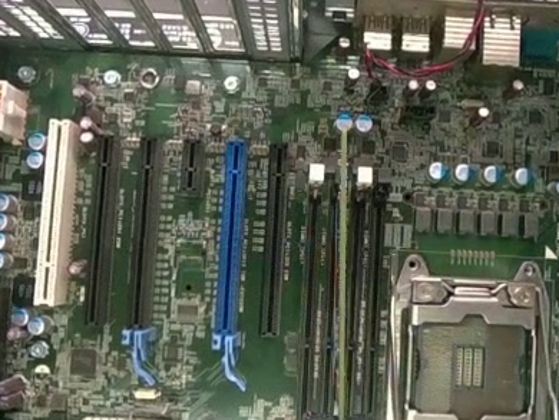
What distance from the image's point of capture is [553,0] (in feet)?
0.776

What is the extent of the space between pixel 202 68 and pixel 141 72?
0.030 metres

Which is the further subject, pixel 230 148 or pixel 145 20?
pixel 230 148

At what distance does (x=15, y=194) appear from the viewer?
27.7 centimetres

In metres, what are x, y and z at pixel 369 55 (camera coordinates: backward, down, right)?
(-0.245, -0.067, 0.039)

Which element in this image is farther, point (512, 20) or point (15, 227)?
point (15, 227)

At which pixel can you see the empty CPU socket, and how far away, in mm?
(472,366), 259 mm

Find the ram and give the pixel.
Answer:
(343, 281)

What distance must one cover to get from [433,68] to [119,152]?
0.512 feet

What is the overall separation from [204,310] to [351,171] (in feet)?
0.316

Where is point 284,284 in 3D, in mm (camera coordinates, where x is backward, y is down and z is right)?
(-268, 35, 3)

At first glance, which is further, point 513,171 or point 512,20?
point 513,171

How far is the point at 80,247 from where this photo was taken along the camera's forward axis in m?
0.273

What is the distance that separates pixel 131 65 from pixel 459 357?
8.34 inches

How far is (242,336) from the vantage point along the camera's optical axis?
267mm

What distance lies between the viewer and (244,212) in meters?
0.270

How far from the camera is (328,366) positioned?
0.263 metres

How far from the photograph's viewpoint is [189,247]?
27.2cm

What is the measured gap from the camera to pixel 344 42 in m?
0.265
